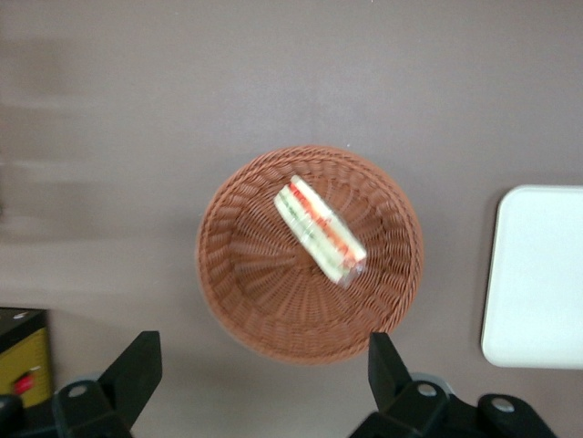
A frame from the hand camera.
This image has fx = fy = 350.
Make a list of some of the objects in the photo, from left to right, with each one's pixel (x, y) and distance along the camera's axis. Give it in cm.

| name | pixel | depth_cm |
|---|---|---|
| yellow black box | [25, 349] | 49.2 |
| brown wicker basket | [257, 280] | 50.7 |
| wrapped sandwich | [336, 251] | 39.2 |
| white plastic tray | [534, 314] | 51.5 |

